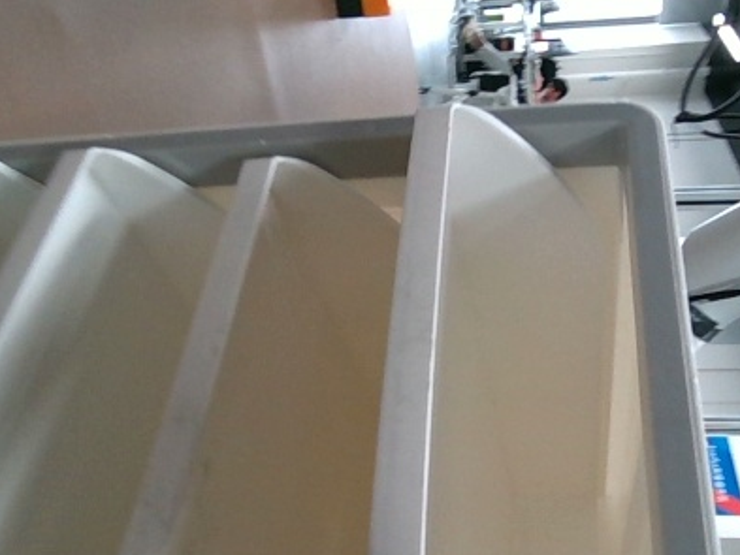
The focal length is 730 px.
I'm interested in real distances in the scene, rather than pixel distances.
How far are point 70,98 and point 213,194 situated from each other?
177 millimetres

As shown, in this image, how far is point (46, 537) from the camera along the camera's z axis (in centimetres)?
22.0

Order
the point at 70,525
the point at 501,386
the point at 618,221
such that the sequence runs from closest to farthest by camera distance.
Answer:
1. the point at 70,525
2. the point at 618,221
3. the point at 501,386

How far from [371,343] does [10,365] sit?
114 millimetres

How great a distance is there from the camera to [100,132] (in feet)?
1.424

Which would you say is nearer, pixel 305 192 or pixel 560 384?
pixel 305 192

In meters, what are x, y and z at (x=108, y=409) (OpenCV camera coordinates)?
(-0.087, 0.044, 0.249)

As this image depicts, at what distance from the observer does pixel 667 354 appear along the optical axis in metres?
0.183

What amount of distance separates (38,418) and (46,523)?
0.032 metres

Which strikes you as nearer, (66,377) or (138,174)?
(66,377)

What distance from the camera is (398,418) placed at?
16.6 cm

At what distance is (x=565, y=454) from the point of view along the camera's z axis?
302 millimetres

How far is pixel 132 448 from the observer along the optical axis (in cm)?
24.9

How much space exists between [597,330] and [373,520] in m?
0.149

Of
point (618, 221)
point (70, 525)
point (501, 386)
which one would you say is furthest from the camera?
point (501, 386)

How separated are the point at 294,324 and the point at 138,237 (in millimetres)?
74

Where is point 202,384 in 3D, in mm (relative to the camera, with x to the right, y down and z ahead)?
(-44, 29, 196)

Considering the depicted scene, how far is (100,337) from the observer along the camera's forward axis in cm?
25.5

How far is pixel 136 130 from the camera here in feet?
1.546

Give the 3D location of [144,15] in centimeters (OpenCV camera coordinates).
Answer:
(-14.1, -16.3, 48.7)

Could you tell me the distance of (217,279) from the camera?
217mm

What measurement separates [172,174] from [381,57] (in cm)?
92.4

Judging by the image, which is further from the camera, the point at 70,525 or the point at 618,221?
the point at 618,221
